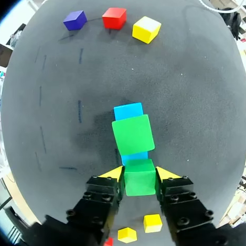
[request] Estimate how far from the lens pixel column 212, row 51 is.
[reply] Roughly 13.1 centimetres
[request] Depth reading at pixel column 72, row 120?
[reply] Roughly 15.1 centimetres
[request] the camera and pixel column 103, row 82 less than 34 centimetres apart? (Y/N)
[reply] Y
